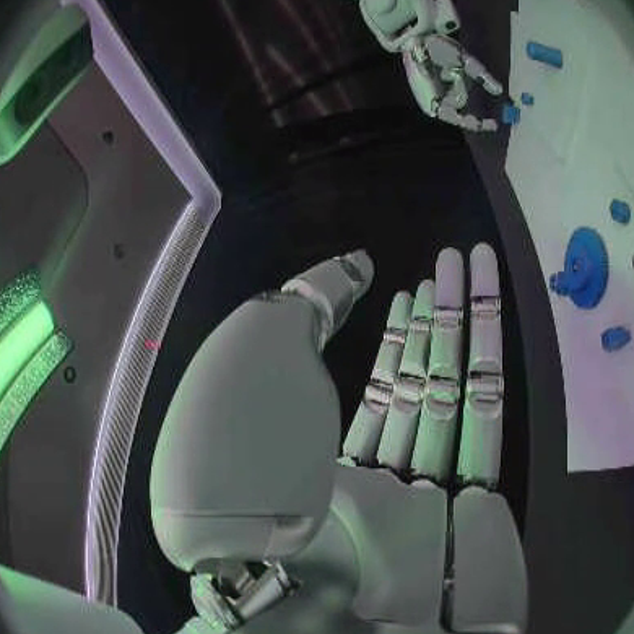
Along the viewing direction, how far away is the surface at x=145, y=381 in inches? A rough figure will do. 38
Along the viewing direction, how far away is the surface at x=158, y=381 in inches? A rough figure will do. 39
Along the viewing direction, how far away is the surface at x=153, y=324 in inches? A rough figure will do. 41
